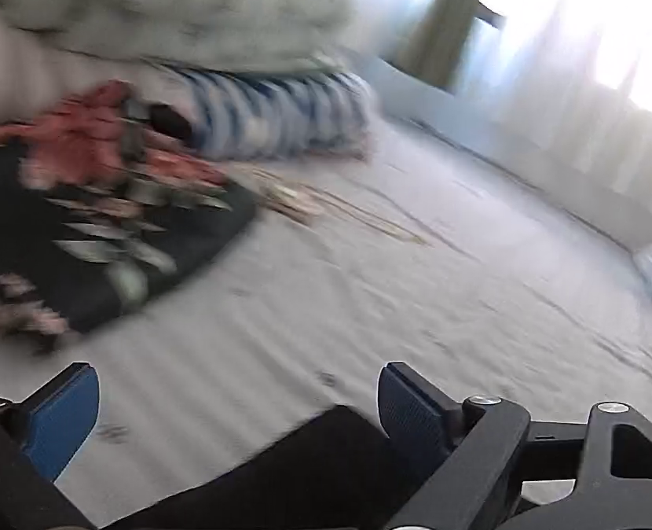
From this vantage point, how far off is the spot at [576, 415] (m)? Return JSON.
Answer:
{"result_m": 0.48}
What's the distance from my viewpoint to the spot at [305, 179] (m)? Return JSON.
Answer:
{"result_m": 0.73}
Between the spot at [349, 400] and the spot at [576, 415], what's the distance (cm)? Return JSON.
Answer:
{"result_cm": 25}
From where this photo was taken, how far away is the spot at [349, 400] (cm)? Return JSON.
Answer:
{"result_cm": 35}
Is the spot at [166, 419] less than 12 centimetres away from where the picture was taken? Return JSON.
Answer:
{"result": false}
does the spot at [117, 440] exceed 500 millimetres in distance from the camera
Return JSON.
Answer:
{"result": false}
